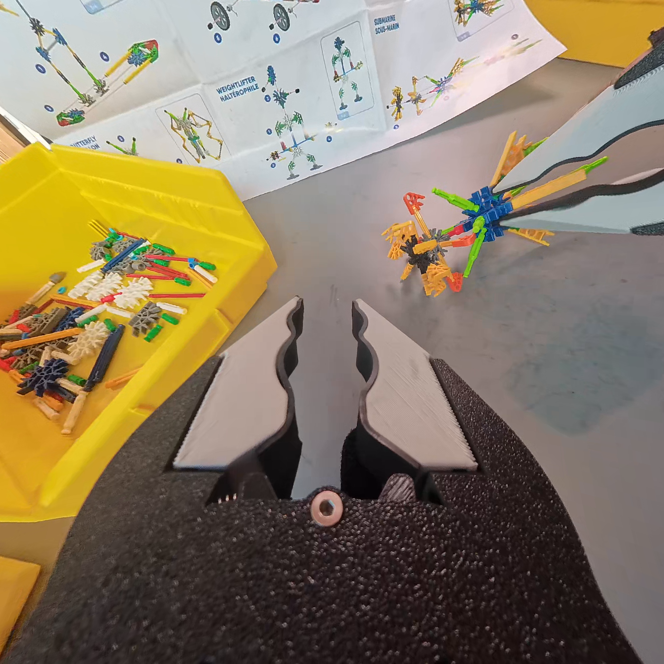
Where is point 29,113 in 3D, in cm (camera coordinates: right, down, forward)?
(-30.7, -22.2, 28.3)

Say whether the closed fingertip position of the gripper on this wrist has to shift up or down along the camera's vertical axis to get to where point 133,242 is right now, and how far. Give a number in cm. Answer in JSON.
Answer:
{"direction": "up", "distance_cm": 9.0}

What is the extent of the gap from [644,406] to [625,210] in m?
0.106

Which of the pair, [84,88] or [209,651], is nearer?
[209,651]

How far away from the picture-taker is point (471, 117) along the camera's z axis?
325 millimetres

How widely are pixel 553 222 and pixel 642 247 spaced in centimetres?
9.9

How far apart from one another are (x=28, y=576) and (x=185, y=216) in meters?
0.258

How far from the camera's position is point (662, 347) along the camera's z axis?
0.166 m

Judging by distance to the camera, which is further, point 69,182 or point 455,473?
point 69,182

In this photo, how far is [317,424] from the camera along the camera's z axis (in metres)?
0.186

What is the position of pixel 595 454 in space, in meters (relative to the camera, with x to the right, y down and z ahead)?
(0.139, 0.065, 0.147)

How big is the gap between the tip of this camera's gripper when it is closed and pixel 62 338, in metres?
0.283

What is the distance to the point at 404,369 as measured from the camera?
0.091 meters

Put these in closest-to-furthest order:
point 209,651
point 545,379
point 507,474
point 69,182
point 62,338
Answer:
point 209,651 → point 507,474 → point 545,379 → point 62,338 → point 69,182

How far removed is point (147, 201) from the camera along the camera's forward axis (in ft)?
0.836

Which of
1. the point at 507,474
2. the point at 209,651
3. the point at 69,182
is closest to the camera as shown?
the point at 209,651

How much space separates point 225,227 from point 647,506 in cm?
29.8

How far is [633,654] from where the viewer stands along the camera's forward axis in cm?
4.0

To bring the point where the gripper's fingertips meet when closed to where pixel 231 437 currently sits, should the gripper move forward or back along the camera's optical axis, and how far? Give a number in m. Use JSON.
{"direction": "back", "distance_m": 0.084}

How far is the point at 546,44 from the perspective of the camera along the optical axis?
0.981ft

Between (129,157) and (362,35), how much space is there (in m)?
0.274

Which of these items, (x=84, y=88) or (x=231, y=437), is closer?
(x=231, y=437)

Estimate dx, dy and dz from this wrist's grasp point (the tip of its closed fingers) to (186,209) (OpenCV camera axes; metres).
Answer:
(-0.119, -0.085, 0.074)

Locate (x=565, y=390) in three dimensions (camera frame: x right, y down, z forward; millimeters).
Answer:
(138, 35, 165)

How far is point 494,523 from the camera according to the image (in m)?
0.054

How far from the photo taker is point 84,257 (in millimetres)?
343

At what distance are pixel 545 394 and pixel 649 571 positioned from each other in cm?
8.2
